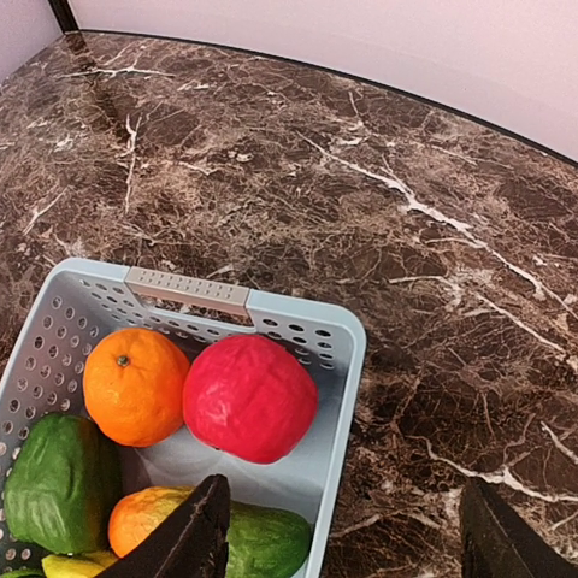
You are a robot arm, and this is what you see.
Suppose the orange ball near 136,370 gets nudged to the left in the picture; would it end up more centred? no
Which side of the orange ball near 136,370, left or right from the camera's view, is farther from the red ball near 249,394 for a hand to reach in? left
